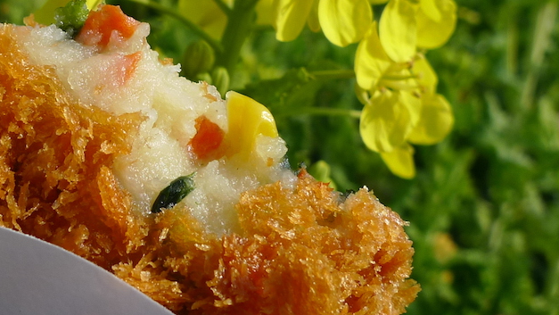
Operator: Quick one: depth of the diced carrot piece at pixel [106, 26], in meters?
Robot: 0.140
Operator: Range to the crispy fried crumb at pixel [78, 203], in meters?
Robot: 0.132
Operator: Give me the depth of the mashed potato filling at pixel [160, 122]. (in meters)
Robot: 0.139
